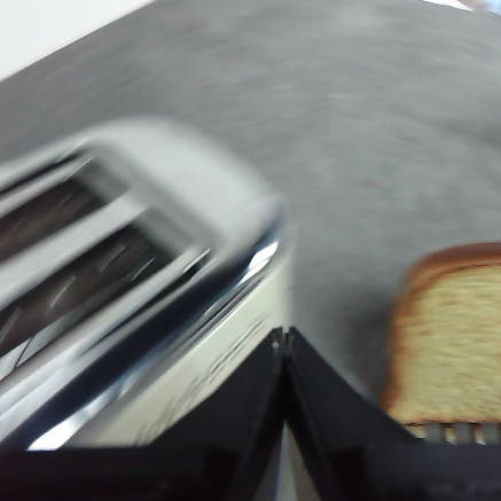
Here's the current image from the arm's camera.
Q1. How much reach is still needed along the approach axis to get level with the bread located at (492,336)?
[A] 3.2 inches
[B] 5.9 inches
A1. B

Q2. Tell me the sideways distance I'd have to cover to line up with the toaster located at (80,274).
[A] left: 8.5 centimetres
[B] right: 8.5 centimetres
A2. A

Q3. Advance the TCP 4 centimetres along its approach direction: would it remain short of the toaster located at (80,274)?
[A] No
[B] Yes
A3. B

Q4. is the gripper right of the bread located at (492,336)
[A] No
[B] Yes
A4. A

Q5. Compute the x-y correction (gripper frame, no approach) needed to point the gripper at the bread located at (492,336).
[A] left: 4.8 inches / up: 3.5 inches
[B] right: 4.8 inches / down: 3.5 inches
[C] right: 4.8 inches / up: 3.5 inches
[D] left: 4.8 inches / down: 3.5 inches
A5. B

